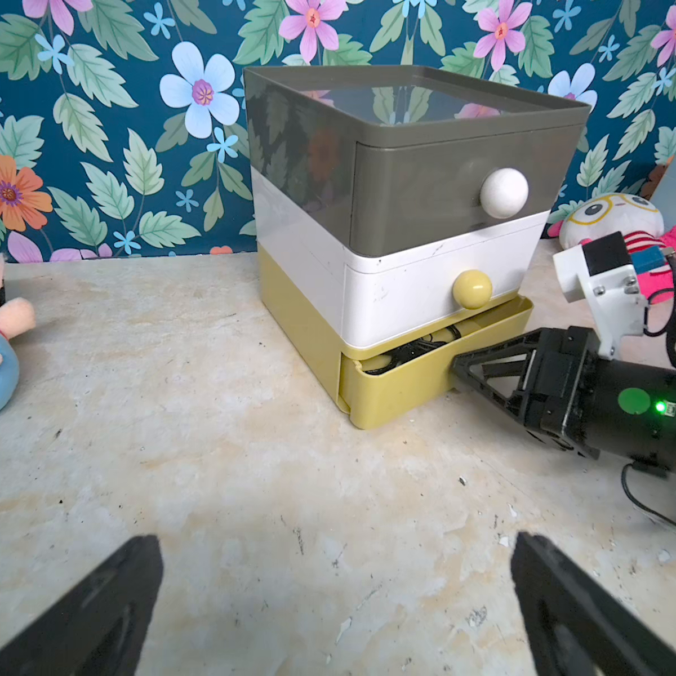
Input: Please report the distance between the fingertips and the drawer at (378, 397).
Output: The gap is 20.2 centimeters.
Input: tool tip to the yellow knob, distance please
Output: 22.5 centimeters.
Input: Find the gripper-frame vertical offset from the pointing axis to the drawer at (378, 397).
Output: It's 8.3 centimeters down.
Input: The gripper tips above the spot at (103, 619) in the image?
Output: Yes.
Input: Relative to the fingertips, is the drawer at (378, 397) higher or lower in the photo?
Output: In the photo, the drawer at (378, 397) appears higher than the fingertips.
